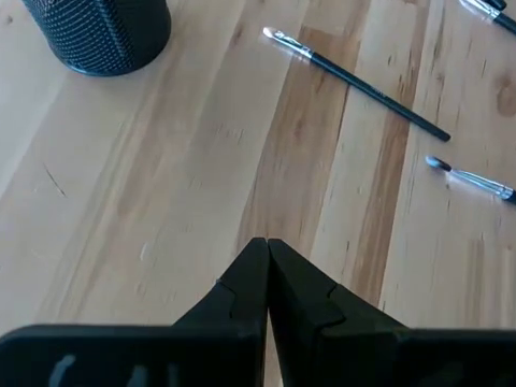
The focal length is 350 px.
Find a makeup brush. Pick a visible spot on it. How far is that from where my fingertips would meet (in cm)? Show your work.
Where the fingertips would meet: at (272, 258), depth ≈ 11.0 cm
Makeup brush: at (274, 33), depth ≈ 24.0 cm
Forward = object depth - fingertip depth = 24.0 - 11.0 = 13.0 cm
Right of the fingertips ≈ 1.4 cm
Down from the fingertips ≈ -13.2 cm
Straight-line distance = sqrt(forward^2 + right^2 + down^2) = sqrt(13.0^2 + 1.4^2 + (-13.2)^2) = 18.6 cm
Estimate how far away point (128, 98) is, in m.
0.218
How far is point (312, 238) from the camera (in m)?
0.201
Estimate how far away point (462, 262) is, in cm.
20.3
